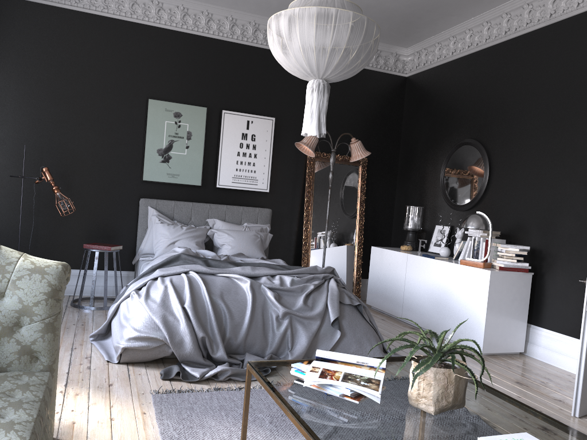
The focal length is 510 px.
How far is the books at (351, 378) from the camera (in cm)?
220.6
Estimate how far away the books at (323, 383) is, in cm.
227.0
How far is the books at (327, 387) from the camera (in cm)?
225.1
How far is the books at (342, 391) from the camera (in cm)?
222.9
